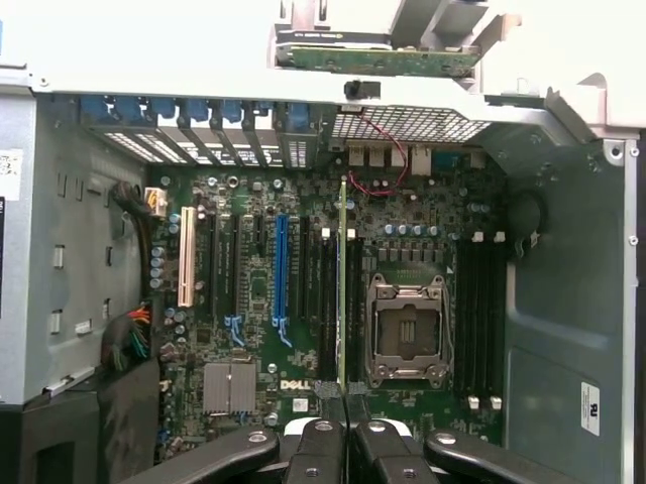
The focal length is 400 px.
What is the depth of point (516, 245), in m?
0.35
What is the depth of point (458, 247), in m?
0.36
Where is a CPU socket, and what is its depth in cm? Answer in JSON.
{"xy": [407, 328], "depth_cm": 35.8}
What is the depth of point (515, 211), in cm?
35.2
